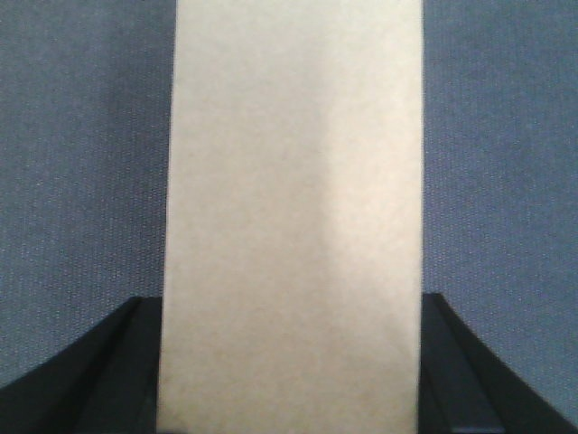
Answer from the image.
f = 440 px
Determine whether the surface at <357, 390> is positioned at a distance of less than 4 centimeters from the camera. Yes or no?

No.

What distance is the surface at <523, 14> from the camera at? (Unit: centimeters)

25.9 centimeters.

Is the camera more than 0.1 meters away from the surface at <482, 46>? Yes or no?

Yes.

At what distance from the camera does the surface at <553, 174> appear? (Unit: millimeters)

251 millimeters.

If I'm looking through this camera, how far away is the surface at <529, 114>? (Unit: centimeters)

25.3 centimeters.

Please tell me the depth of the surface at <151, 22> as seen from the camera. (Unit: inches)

9.7 inches.

